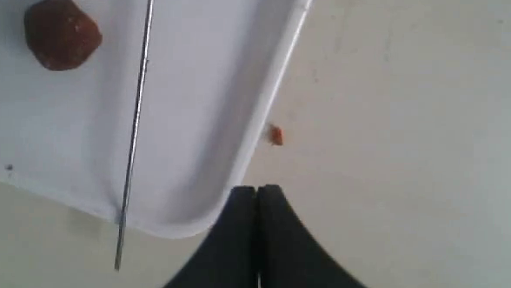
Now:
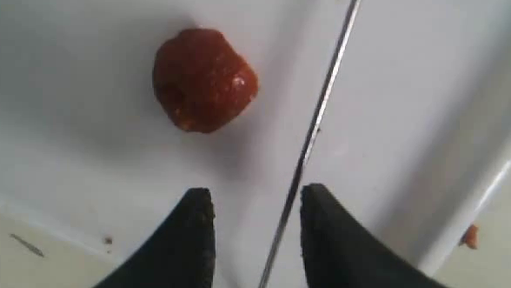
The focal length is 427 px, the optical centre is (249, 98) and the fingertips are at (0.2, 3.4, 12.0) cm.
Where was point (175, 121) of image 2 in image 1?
[42, 63]
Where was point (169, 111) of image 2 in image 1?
[37, 56]
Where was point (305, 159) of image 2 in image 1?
[142, 83]
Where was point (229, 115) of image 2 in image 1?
[82, 56]
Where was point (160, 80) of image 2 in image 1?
[28, 33]
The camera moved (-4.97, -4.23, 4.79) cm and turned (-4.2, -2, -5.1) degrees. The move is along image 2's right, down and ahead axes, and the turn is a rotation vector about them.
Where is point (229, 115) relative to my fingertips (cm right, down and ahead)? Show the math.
Same point in image 1: (82, 56)
Lens distortion: small
Corrected for the turn = (82, 56) rotated by (4.2, 2, 5.1) degrees = (103, 11)
Shift in x = 103 - 229 = -126 px
Pixels from centre = 103 - 249 = -146 px
Depth = (focal length * move right - pixels from centre * move ahead) / shift = (427 * (-4.97) - (-146) * 4.79) / (-126) = (-2122.19 - (-699.34)) / (-126) = -1422.85 / (-126) = 11.3 cm
Right of the camera = (x - centre x) * depth / focal length = (229 - 249) * 11.3 / 427 = -0.5 cm
Down from the camera = (y - centre y) * depth / focal length = (115 - 98) * 11.3 / 427 = 0.4 cm
Offset = (right, down, depth) - fingertips = (-0.5, 0.4, 11.3) - (0.2, 3.4, 12.0) = (-0.7, -3.0, -0.7) cm
Between the fingers? no
